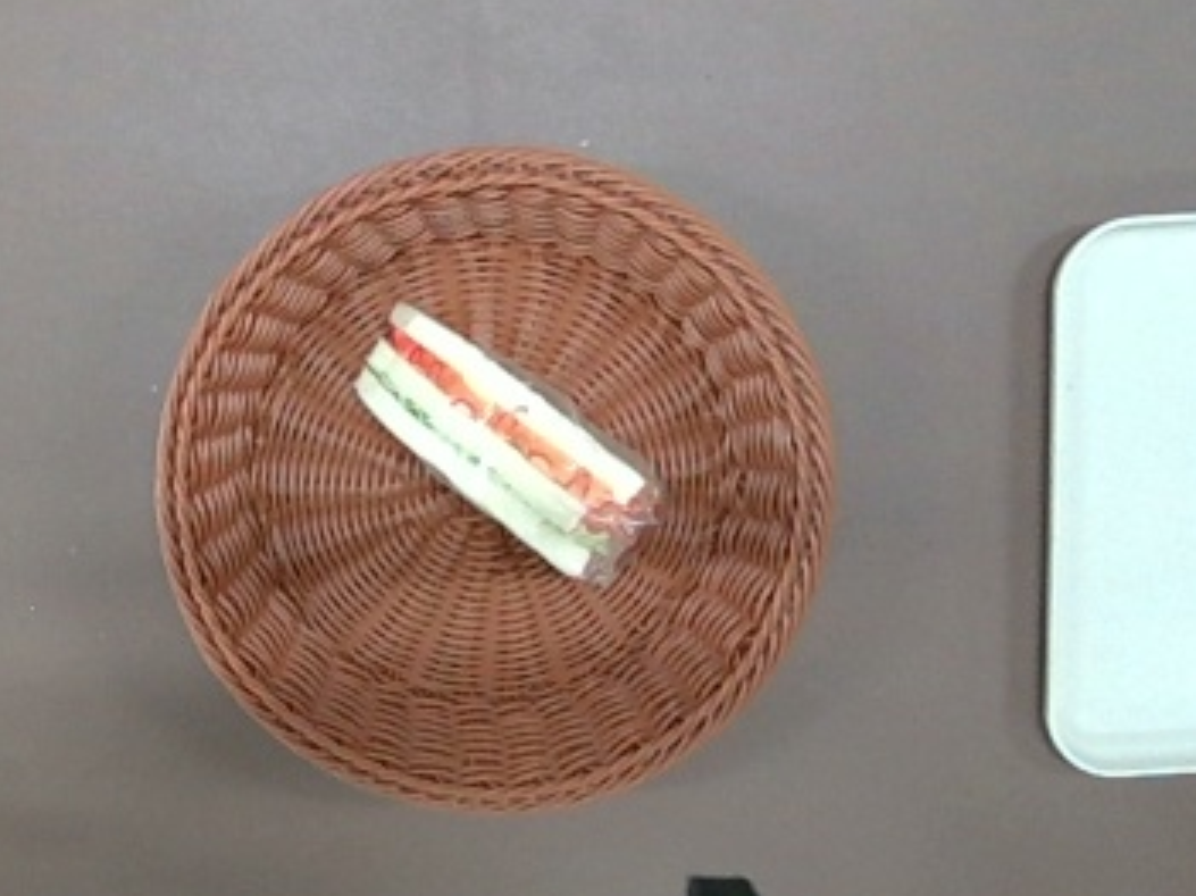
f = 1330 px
Operator: The basket: how wide? No need to be exact.
Robot: about 29 cm
Operator: Please report the distance between the lens and the basket. No need to be exact.
Robot: about 63 cm
